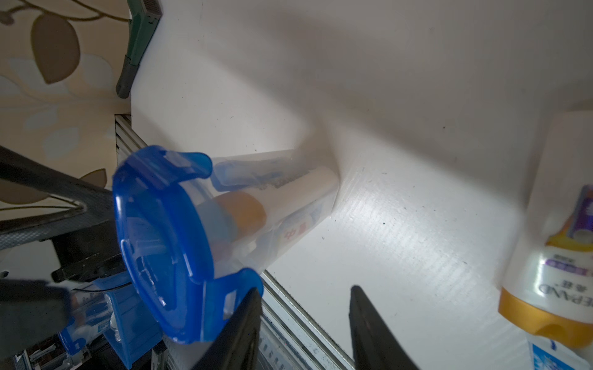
Distance from camera: which is greater, point [358, 131] or point [546, 277]?
point [358, 131]
Distance from camera: which is greater, point [81, 273] or point [384, 205]?
point [81, 273]
Distance from camera: which is greater, point [521, 32] or point [372, 301]?
point [372, 301]
